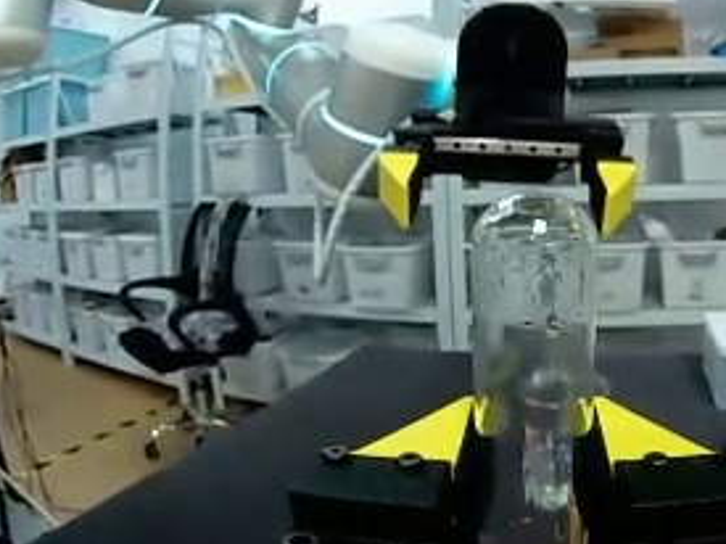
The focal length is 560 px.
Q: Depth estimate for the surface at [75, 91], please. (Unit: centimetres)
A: 309cm.
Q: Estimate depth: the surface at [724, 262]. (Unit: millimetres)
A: 1482mm.
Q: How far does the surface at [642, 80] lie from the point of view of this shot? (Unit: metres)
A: 1.73m.
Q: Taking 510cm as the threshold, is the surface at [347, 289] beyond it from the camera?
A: Nope.
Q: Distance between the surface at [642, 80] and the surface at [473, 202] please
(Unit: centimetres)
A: 77cm.
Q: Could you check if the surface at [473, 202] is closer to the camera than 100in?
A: Yep.
